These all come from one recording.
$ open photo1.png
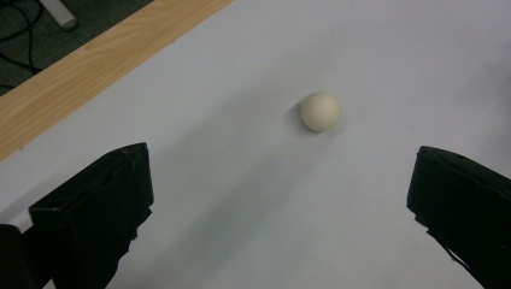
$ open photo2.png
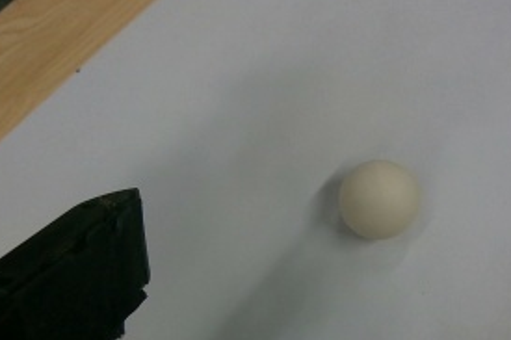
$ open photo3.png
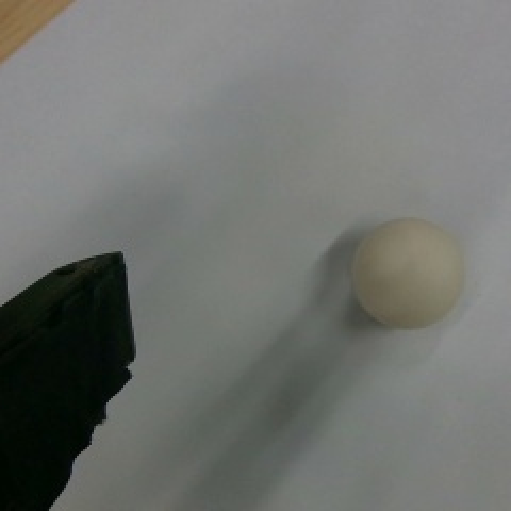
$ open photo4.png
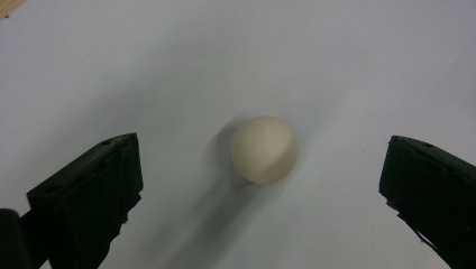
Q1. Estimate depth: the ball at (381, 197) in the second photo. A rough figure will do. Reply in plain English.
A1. The depth of the ball at (381, 197) in the second photo is 19 centimetres.

